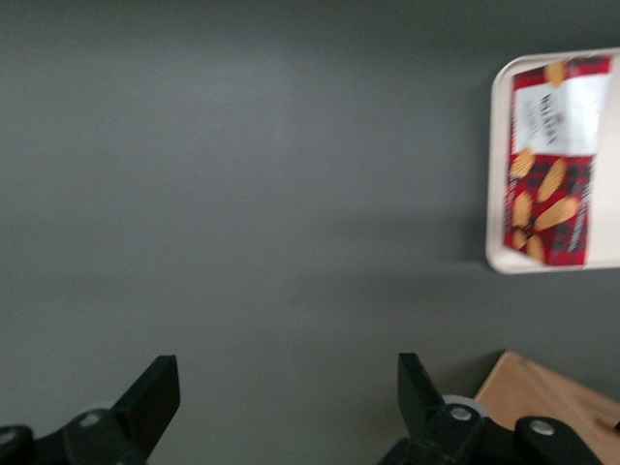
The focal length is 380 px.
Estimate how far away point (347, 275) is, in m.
0.510
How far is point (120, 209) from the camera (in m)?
0.498
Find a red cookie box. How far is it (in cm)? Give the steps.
Position in the image: (548, 161)
Endpoints: (537, 259), (563, 61)
Apparent size = sqrt((563 - 537)^2 + (259 - 61)^2) = 200 px
Actual size ≈ 20.3 cm
Distance = focal length * actual size / apparent size = 380 * 20.3 / 200 = 38.6 cm
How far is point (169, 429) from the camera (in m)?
0.578
